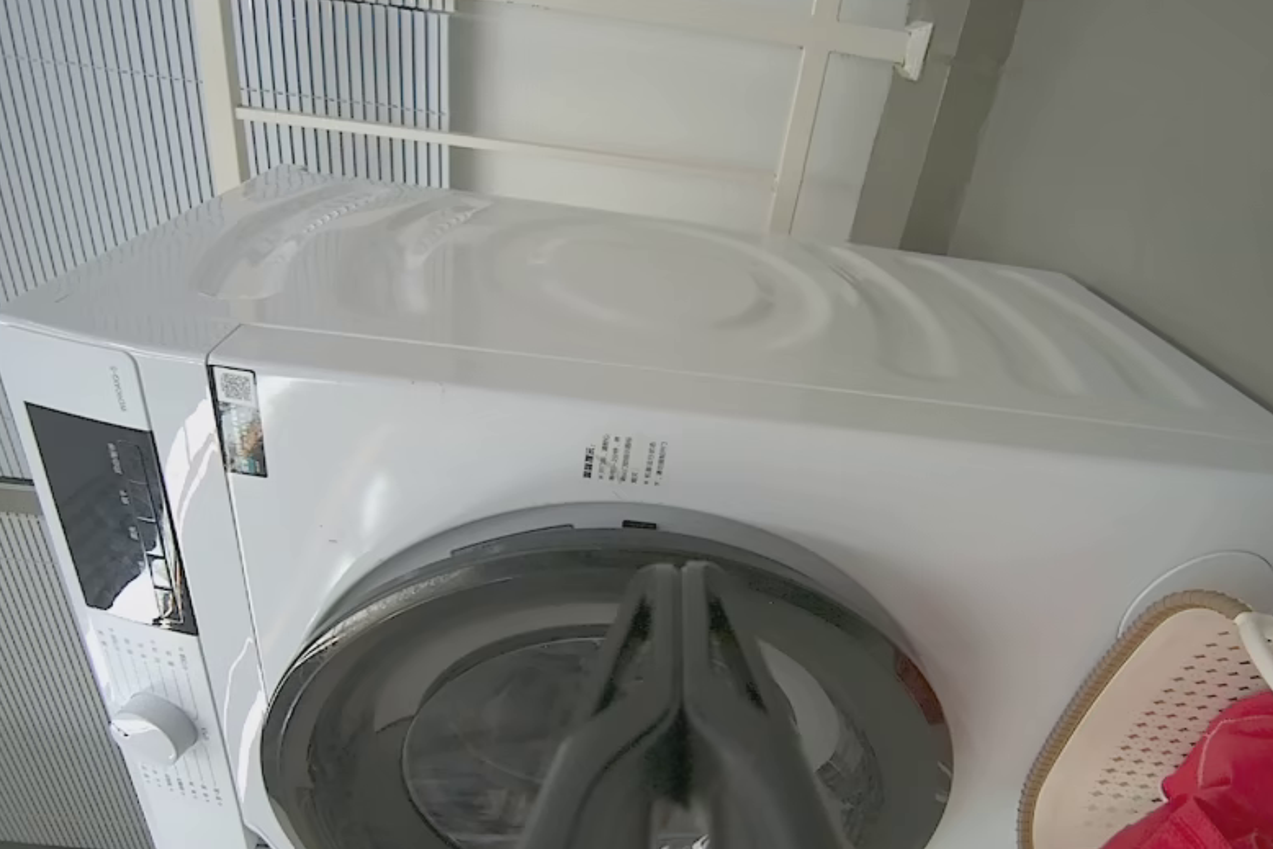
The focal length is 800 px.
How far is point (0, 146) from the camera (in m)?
1.23
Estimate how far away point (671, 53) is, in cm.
114.1
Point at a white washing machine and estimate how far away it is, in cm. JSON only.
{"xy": [398, 408], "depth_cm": 43.9}
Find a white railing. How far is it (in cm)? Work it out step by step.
Location: (820, 31)
Endpoints: (195, 50), (925, 50)
Apparent size = 925 − 195 = 730 px
Actual size ≈ 98.9 cm
Distance = focal length × actual size / apparent size = 800 × 98.9 / 730 = 108.4 cm
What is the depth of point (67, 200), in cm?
126.8
